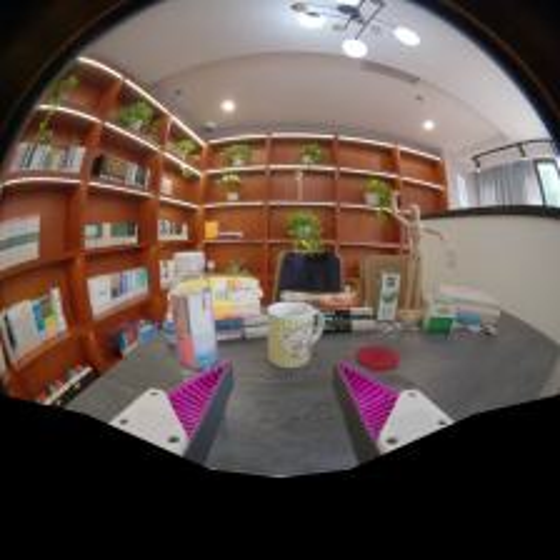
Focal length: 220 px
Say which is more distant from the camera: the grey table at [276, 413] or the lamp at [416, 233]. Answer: The lamp sits farther back.
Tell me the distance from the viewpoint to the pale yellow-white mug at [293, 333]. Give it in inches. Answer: Close to 13.3 in.
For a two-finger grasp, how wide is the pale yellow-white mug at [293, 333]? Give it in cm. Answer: Around 8.1 cm, I'd say.
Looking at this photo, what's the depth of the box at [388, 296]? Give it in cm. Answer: It's 54.0 cm away.
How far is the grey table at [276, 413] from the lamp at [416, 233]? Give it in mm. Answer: About 539 mm apart.
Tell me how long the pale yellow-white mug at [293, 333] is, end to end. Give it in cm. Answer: I'd say 11.4 cm.
